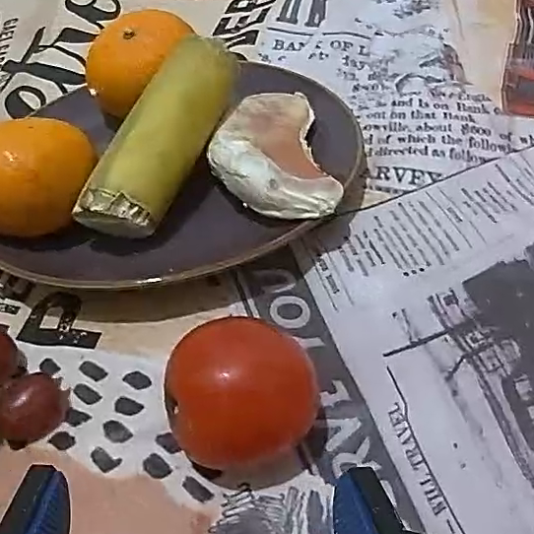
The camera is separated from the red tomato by 0.172 m.
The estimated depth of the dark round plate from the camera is 0.259 m.
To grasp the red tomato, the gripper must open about 0.044 m.
